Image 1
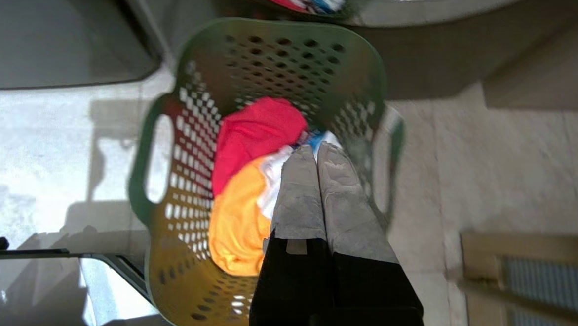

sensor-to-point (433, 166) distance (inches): 29.8
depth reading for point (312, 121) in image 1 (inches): 26.8
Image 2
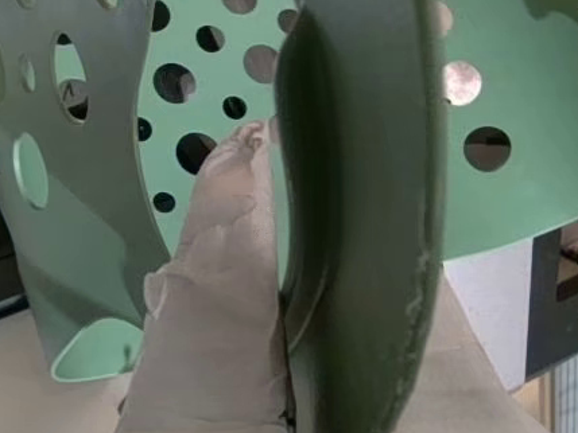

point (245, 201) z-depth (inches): 4.8
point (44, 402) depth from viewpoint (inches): 15.3
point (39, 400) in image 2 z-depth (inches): 15.3
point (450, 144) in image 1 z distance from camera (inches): 30.3
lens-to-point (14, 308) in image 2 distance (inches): 16.5
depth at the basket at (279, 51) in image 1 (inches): 19.4
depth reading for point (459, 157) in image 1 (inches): 30.1
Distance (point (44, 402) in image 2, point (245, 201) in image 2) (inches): 11.8
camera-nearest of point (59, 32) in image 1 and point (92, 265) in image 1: point (92, 265) in image 1
